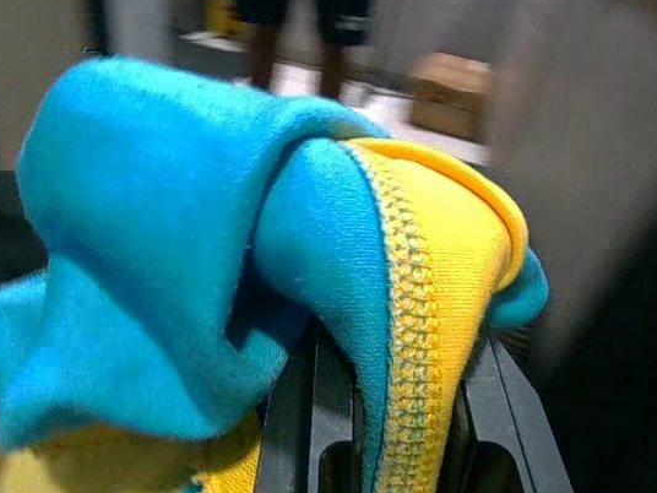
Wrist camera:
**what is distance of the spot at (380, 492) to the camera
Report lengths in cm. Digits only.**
7.0

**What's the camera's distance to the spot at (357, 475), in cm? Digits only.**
6.7

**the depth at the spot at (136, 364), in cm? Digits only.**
7.6

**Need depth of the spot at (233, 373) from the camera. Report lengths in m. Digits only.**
0.074

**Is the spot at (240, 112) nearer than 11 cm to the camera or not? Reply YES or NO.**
YES

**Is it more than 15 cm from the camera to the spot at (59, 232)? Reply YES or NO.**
NO

